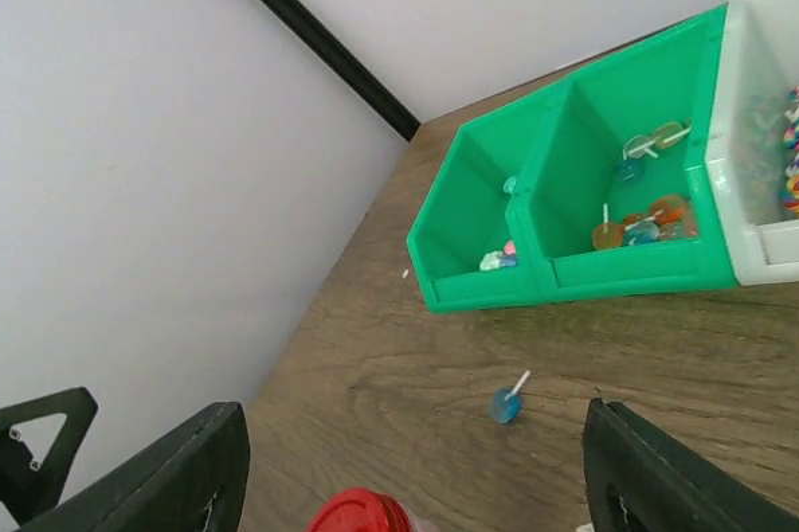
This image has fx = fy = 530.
Question: To reach the lid, which way would the white bin near [779, 40] need to slide across the image, right or left?
Answer: left

Question: If the gripper picked up the white bin near [779, 40], would it bring it closer to the camera or farther from the camera to place it at the lid?
Answer: closer

Question: To land on the lid, should the white bin near [779, 40] move up or down on screen?
Answer: down

